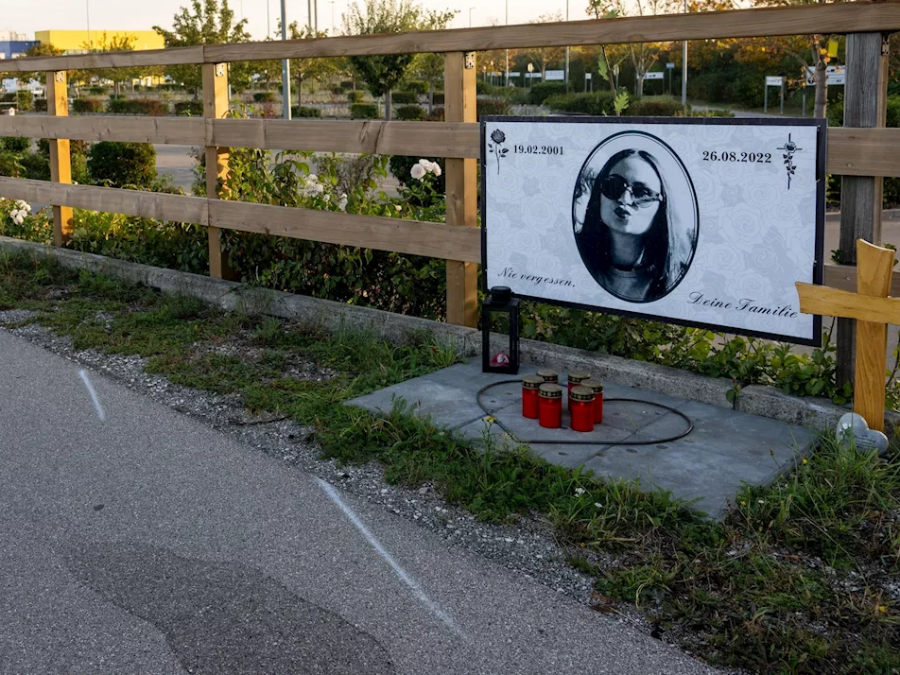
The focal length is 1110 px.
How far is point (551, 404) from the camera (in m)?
4.84
